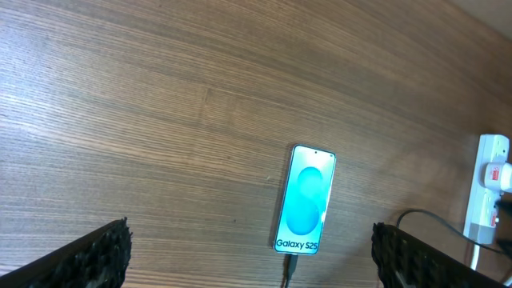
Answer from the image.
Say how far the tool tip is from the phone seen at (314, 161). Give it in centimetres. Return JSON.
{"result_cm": 27.6}
